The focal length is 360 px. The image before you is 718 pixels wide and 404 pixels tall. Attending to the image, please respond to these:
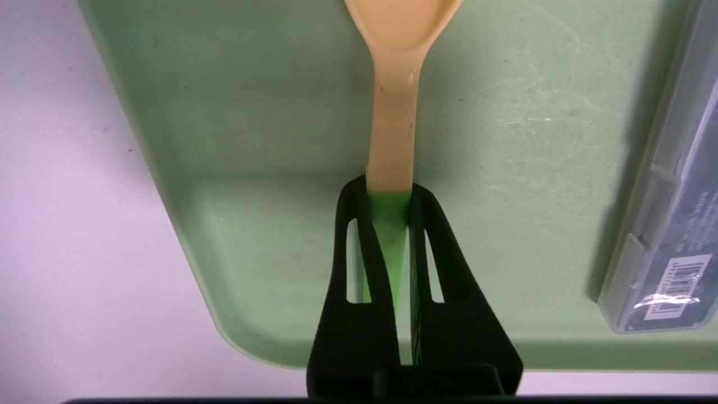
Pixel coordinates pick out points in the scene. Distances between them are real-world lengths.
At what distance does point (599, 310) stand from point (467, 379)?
0.359ft

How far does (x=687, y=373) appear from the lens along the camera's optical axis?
0.560 ft

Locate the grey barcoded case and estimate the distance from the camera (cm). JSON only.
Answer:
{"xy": [672, 224], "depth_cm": 10.8}

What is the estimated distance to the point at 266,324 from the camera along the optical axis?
0.540 feet

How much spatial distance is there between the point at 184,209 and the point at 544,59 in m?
0.120

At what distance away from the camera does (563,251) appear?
133 mm

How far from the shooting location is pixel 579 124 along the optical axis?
0.104 metres

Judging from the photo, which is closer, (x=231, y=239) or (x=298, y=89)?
(x=298, y=89)

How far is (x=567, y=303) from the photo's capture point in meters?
0.150

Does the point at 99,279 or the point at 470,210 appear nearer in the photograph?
the point at 470,210

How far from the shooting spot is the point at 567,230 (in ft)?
0.418

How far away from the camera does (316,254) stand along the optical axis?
0.452 ft

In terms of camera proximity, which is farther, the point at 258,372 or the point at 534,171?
the point at 258,372

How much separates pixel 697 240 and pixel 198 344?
0.208 m

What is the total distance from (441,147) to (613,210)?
0.215 ft

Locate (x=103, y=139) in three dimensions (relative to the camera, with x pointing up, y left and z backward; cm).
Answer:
(2.1, 8.2, -11.5)

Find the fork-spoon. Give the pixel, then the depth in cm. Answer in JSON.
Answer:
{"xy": [392, 129], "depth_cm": 10.6}

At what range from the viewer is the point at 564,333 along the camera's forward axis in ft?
0.535

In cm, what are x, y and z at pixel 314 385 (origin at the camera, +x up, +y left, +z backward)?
(-4.0, 1.0, -7.9)
